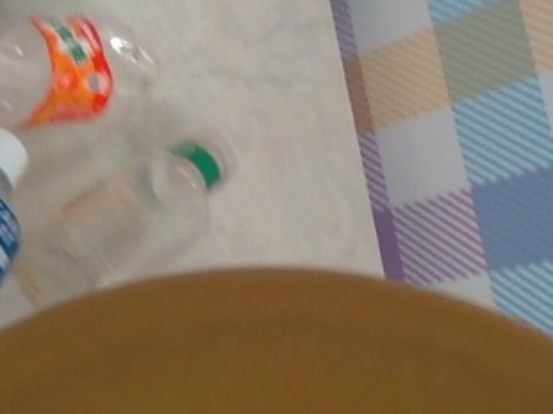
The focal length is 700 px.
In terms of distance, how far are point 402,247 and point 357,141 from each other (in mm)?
129

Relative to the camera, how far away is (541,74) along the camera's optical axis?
686 mm

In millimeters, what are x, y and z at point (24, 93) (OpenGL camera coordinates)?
(-120, 54, -329)

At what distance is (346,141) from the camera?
0.688 meters

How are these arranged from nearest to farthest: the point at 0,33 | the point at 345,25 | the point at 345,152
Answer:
1. the point at 0,33
2. the point at 345,152
3. the point at 345,25

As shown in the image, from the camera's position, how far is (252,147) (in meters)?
0.555

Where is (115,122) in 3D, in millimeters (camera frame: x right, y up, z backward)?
(-102, 53, -438)

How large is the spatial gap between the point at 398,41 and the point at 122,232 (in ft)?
1.526

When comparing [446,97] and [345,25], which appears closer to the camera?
[446,97]

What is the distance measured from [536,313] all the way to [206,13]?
0.414m

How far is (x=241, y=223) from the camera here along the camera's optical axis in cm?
51.9

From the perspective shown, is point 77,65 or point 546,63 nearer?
point 77,65

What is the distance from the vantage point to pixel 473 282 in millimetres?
712

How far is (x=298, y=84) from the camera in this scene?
2.095 ft

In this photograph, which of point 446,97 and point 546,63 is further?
point 446,97

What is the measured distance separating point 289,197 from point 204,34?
0.481 ft

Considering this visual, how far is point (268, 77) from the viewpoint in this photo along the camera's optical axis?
0.600 m

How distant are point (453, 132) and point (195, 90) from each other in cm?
32.5

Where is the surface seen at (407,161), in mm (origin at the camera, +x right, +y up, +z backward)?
(139, 48, -759)

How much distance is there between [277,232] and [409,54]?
0.312 m

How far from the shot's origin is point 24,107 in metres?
0.335

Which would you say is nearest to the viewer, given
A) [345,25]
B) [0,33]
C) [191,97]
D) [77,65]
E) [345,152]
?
[0,33]

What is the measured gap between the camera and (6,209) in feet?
0.937
